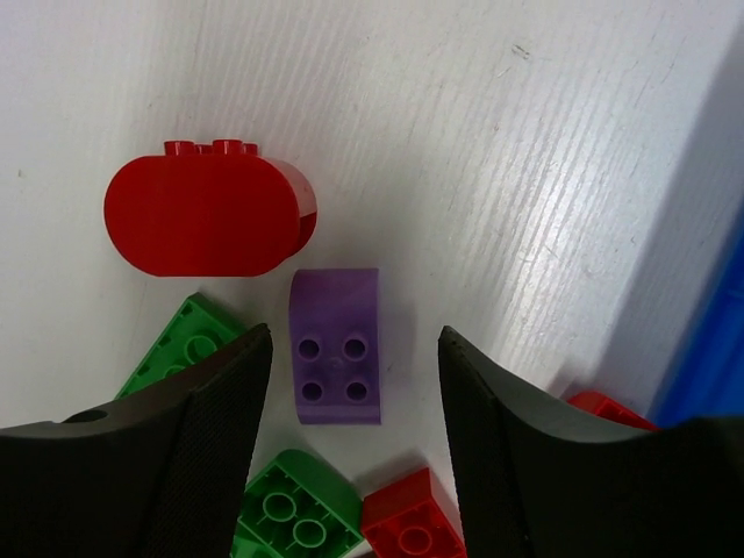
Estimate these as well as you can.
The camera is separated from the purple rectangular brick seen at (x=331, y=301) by 16 cm.
